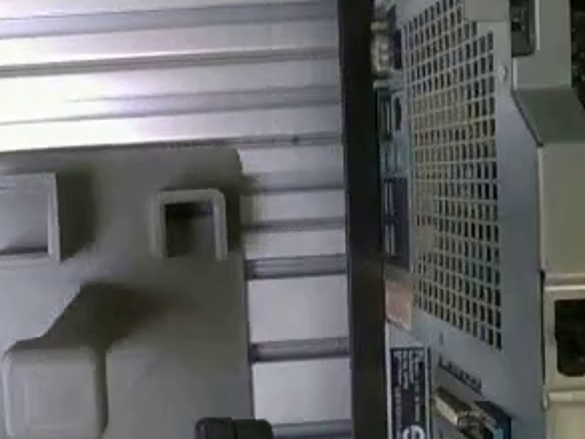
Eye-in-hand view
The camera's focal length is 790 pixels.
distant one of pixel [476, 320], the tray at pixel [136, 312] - The tray at pixel [136, 312].
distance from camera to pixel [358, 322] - 0.364 metres.
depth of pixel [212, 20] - 0.362 metres.
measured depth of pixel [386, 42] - 0.339 metres.
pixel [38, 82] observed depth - 0.352 metres.
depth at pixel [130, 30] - 0.357 metres.
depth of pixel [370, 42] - 0.353 metres.
